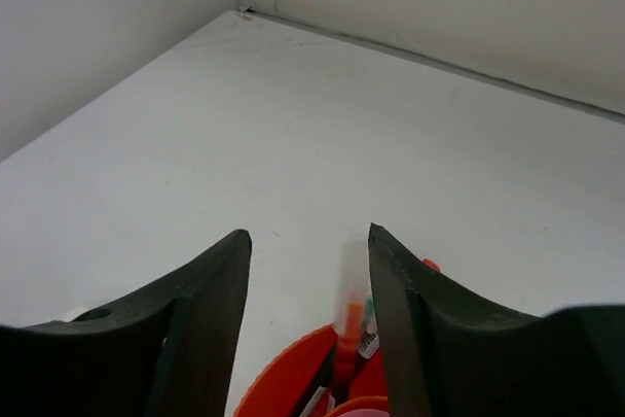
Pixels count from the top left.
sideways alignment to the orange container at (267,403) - left: 2.2 cm
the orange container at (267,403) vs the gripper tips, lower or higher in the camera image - lower
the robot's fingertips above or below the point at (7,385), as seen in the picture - above
